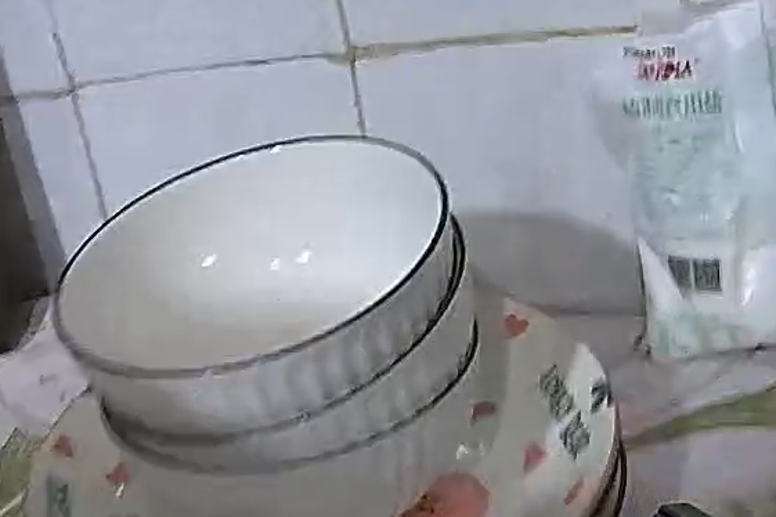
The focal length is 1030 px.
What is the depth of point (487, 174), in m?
0.465
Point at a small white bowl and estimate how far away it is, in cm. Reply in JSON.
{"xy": [273, 277], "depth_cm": 32.7}
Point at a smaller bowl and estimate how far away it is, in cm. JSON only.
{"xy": [428, 371], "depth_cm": 28.1}
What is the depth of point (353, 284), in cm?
30.9
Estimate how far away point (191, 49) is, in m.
0.484
